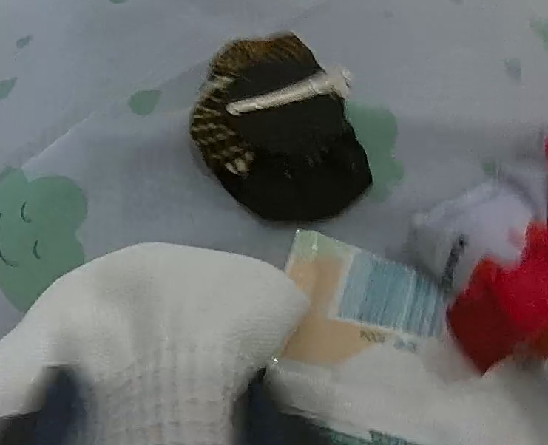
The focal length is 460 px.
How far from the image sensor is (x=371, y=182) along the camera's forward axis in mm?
152

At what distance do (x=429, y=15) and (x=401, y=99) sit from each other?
70 mm

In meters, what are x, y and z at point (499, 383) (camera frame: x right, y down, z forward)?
(0.076, 0.048, 0.127)

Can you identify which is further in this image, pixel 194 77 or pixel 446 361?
pixel 194 77

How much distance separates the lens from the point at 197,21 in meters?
0.20

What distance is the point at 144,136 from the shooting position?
166 millimetres

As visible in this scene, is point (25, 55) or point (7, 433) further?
point (25, 55)

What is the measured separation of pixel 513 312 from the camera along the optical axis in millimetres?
102

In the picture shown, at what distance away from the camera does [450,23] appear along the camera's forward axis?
21.0cm

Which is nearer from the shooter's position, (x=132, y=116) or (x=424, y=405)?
(x=424, y=405)

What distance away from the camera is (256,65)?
0.17m

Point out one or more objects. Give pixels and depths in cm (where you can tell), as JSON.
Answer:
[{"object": "blue barcode label", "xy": [373, 300], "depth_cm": 14.1}, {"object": "red-trimmed cuff", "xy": [148, 389], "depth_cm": 10.7}, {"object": "white cord", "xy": [287, 95]}]

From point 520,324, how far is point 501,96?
12.9 centimetres

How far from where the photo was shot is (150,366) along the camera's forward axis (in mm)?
110

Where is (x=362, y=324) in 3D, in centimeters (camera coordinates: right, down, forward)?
(2.8, 3.1, 13.6)

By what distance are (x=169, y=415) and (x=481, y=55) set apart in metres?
0.21

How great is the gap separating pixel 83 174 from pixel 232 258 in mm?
72

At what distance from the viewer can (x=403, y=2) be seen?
21.3cm
